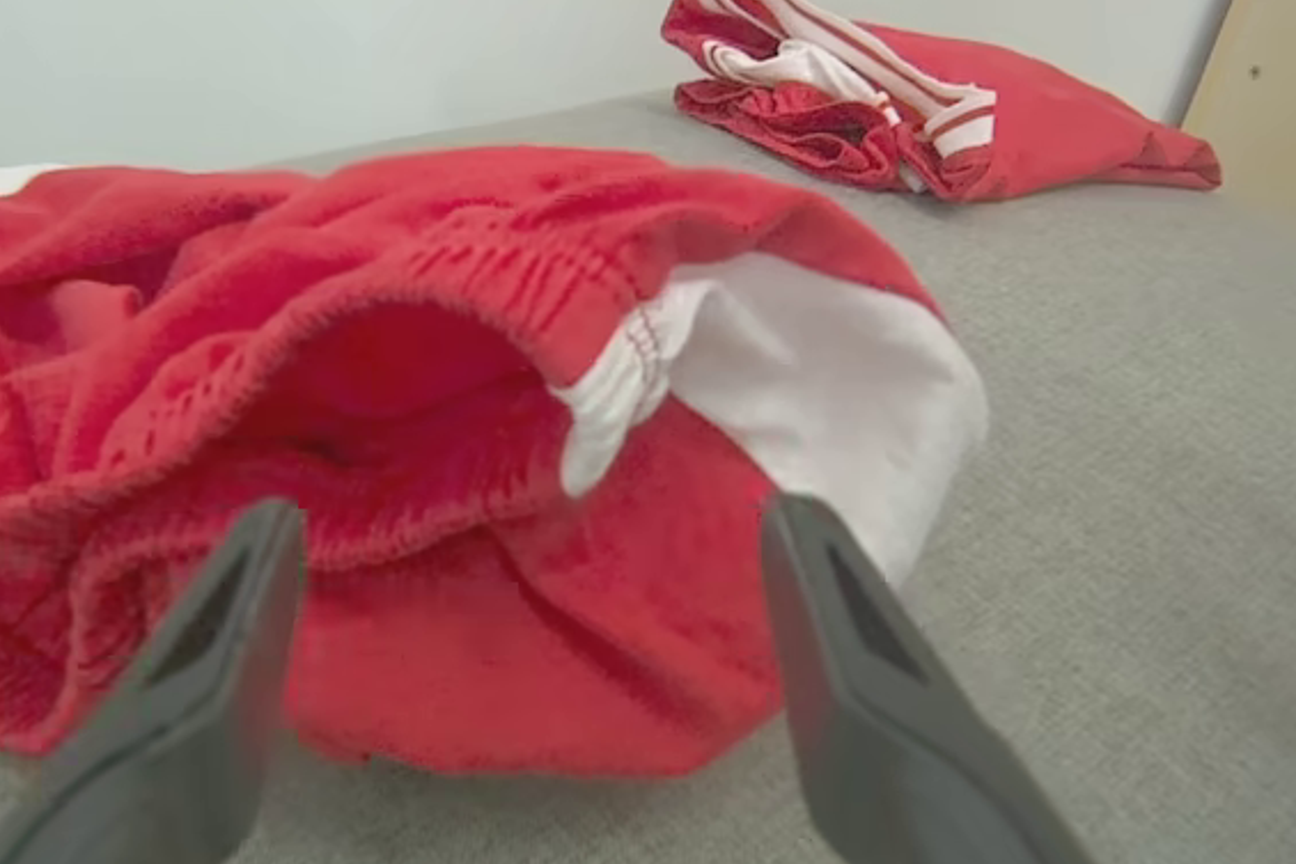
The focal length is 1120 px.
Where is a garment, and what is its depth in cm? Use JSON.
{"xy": [891, 106], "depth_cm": 41.5}
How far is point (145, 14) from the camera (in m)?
0.513
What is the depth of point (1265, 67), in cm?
103.6
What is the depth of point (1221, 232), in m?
0.441
